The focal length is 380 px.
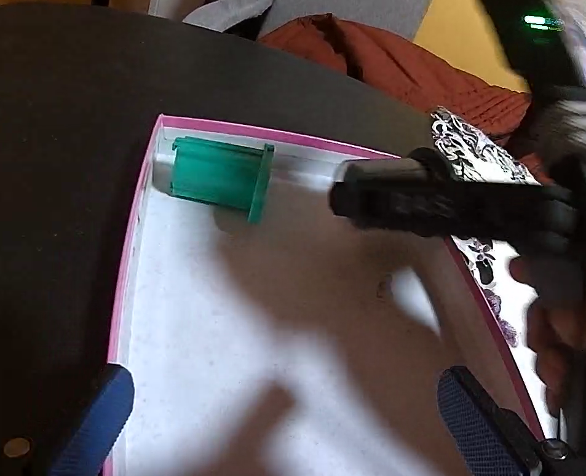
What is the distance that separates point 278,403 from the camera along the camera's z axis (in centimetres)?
15.0

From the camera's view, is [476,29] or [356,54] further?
[476,29]

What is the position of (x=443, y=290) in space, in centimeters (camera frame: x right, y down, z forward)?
(9.8, 3.3, 23.0)

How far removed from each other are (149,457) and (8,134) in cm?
24.0

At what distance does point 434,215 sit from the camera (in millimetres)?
121

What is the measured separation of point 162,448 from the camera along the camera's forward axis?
121 millimetres

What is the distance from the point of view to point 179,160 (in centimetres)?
20.5

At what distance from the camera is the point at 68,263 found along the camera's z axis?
16.5 cm

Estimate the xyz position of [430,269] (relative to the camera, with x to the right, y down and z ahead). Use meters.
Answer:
(0.094, 0.021, 0.245)

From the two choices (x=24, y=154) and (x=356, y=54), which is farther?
(x=356, y=54)

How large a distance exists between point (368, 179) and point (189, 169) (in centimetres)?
9.9

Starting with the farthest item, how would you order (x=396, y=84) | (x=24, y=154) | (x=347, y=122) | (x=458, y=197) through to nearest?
(x=396, y=84) → (x=347, y=122) → (x=24, y=154) → (x=458, y=197)

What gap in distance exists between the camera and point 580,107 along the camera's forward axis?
9.2cm

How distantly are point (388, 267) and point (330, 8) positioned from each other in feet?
2.855

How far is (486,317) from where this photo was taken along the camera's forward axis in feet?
0.637

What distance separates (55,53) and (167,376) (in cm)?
36.2

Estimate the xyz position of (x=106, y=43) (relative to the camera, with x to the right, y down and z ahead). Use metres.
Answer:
(-0.207, -0.222, 0.348)

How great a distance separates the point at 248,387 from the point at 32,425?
9.5 cm

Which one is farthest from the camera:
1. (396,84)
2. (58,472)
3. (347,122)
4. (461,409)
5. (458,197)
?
(396,84)

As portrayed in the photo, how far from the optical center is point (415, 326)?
20.6cm

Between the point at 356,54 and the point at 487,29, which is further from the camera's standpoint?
the point at 487,29

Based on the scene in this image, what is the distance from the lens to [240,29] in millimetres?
902

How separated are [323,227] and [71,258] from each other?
0.151 metres
